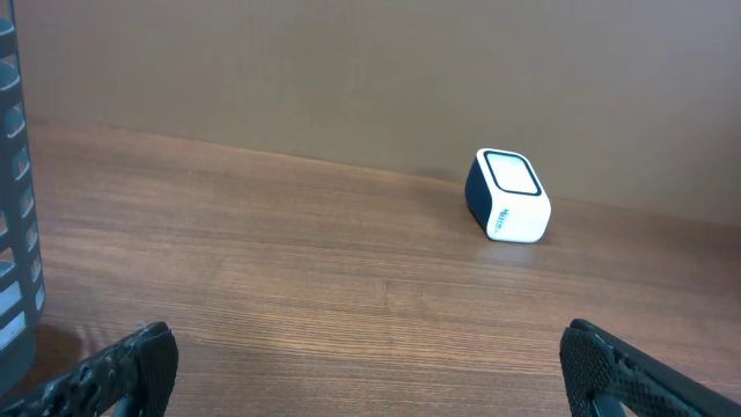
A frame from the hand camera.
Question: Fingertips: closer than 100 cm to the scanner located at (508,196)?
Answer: Yes

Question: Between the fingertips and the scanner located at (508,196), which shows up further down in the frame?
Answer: The fingertips

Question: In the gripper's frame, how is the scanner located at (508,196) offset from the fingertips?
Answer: 17.5 cm to the right, 12.4 cm down, 36.8 cm forward

